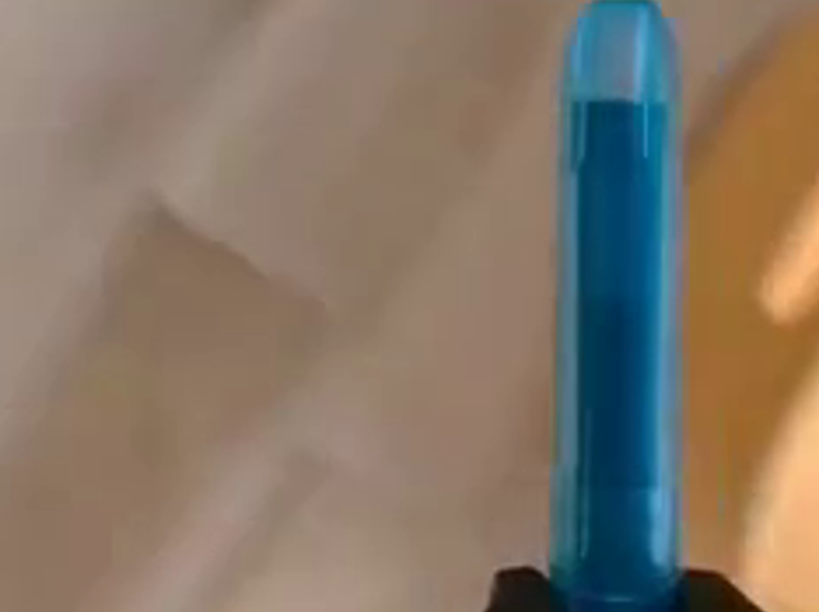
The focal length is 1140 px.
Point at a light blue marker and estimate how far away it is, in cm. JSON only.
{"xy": [614, 543], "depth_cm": 10.0}
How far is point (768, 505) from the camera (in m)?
0.147
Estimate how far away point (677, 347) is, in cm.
10.3
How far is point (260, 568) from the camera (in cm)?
20.2
